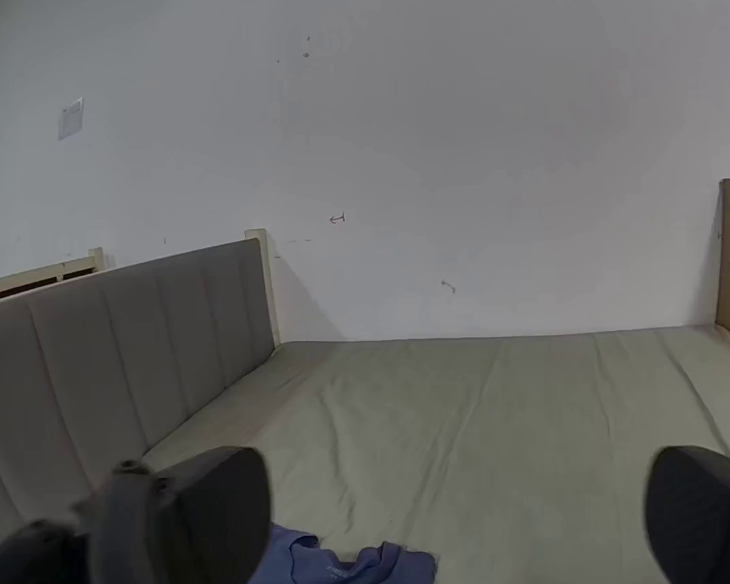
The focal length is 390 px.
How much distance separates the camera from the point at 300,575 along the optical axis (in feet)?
1.232

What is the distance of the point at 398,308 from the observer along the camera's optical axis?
1.197 meters

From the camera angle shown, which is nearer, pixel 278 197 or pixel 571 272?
pixel 571 272

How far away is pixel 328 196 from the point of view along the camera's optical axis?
3.863ft

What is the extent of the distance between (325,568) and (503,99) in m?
1.147

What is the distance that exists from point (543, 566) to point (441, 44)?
1240mm

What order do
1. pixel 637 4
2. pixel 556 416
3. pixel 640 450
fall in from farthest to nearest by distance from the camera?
pixel 637 4 > pixel 556 416 > pixel 640 450

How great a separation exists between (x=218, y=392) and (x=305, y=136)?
2.568ft

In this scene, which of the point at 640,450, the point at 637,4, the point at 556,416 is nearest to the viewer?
the point at 640,450

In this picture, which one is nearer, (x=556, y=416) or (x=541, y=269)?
(x=556, y=416)

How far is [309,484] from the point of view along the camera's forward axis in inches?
22.66

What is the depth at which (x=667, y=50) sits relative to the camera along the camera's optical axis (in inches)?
30.54

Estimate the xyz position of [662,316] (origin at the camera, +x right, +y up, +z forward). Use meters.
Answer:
(0.936, -0.088, 0.975)

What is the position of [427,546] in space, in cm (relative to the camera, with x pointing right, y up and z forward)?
(6.2, -32.1, 41.9)

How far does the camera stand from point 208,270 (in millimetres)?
952

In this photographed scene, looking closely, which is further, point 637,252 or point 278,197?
point 278,197

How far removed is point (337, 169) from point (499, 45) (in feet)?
2.014

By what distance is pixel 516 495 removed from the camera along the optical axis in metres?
0.476

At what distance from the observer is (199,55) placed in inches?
47.07

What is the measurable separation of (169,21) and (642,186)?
1.836 meters

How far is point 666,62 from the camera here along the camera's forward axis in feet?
2.591

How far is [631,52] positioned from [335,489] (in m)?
1.353

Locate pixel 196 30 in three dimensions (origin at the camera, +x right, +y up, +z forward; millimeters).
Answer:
(-693, 947, 1181)
